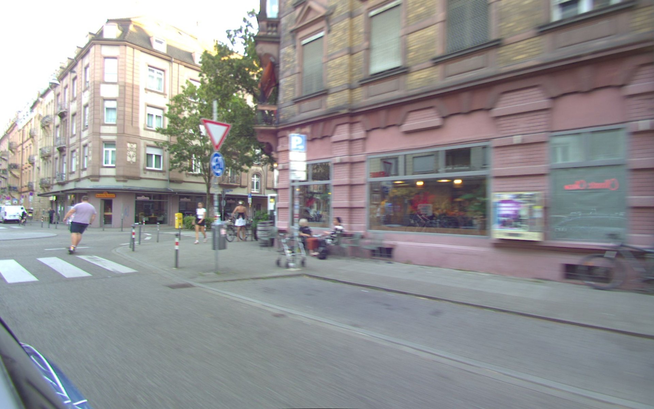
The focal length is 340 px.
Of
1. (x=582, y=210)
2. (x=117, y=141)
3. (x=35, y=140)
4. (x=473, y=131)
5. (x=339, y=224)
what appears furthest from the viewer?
(x=35, y=140)

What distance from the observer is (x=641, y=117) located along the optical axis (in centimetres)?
632

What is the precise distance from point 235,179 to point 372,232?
95.7 feet

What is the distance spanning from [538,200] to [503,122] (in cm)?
193

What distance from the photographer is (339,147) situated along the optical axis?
10.9m

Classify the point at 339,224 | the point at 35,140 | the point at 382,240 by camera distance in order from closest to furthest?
the point at 382,240 → the point at 339,224 → the point at 35,140

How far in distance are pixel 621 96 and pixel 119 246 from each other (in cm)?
1761

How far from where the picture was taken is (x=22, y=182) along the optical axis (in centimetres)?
5328

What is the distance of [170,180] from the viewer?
104 feet

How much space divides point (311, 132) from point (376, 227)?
396 cm

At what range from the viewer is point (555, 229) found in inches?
281

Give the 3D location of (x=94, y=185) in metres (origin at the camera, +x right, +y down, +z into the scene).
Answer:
(-19.19, -1.43, 28.67)

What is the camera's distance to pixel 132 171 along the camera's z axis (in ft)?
96.1

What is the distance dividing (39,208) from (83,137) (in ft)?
71.9

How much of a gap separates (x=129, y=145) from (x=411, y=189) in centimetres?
2516

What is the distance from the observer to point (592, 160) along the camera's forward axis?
6.74m

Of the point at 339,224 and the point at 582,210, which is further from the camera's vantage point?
the point at 339,224

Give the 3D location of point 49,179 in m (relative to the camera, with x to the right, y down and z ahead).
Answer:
(-31.91, -2.67, 39.75)

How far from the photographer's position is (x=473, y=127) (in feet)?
27.3

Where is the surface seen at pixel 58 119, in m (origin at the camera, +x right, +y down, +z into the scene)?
(-29.57, -9.12, 38.09)

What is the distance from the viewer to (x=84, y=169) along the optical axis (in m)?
31.1
